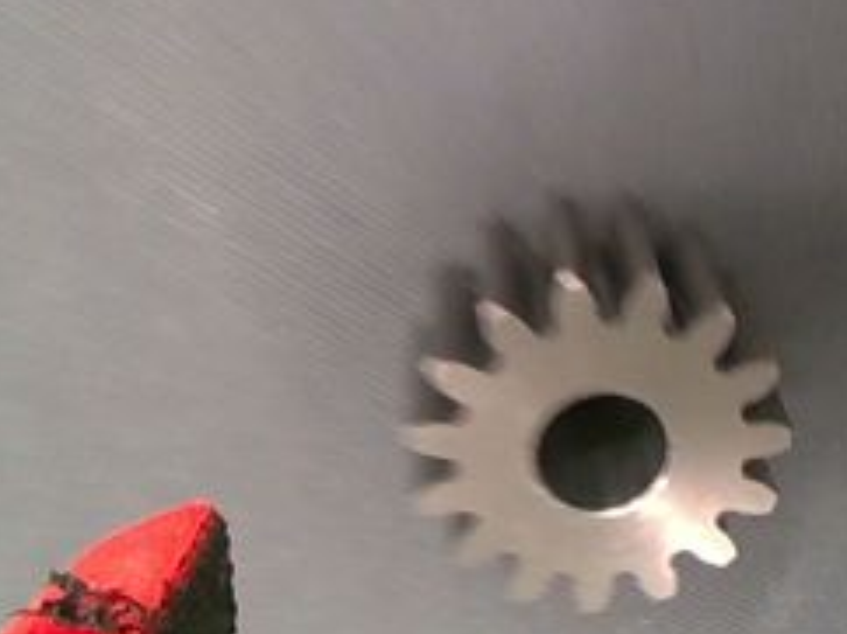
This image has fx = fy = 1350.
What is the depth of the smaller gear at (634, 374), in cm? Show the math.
Real size ≈ 4.0 cm
Endpoints: (511, 560), (709, 263)
Size in the image = sqrt((709 - 511)^2 + (560 - 263)^2) = 357 px
Depth = focal length * real size / size in the image = 1350 * 4.0 / 357 = 15.1 cm
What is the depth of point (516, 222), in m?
0.162
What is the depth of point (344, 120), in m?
0.155
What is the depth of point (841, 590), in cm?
18.7
